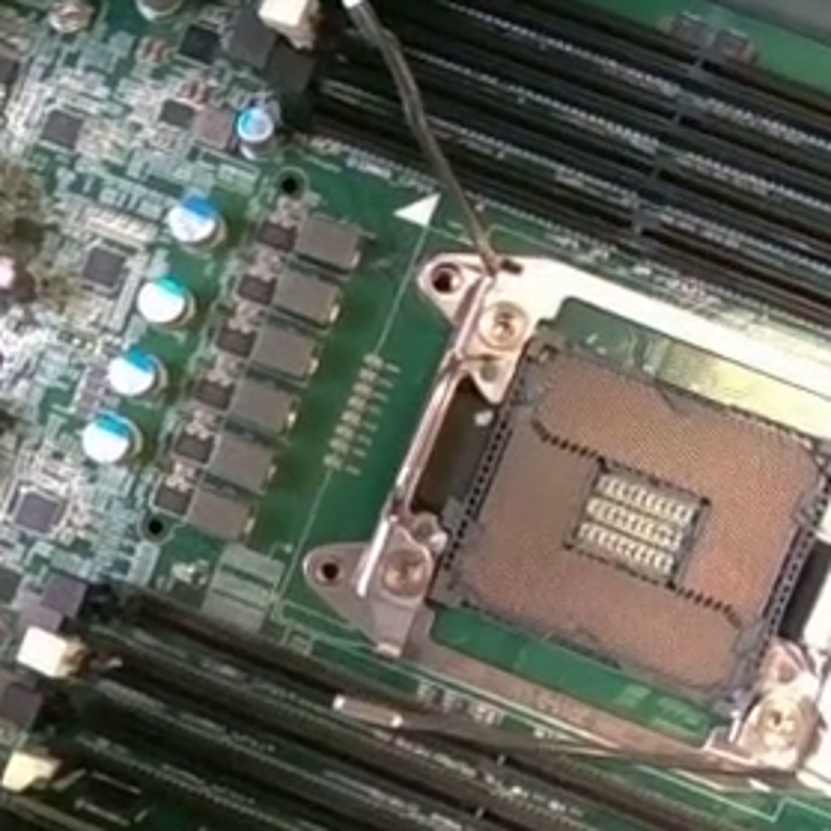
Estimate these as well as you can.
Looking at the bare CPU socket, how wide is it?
0.059 m.
